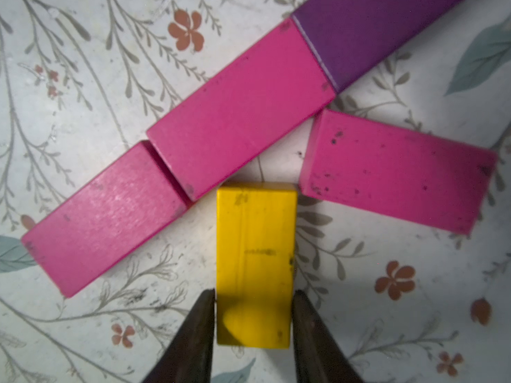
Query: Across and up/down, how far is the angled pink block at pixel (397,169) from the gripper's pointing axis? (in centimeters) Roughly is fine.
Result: right 5, then up 5
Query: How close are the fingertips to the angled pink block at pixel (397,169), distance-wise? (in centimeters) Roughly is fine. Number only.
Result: 7
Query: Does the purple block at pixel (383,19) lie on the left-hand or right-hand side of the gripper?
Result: right
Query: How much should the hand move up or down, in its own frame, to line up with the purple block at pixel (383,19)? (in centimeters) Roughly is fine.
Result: up 10
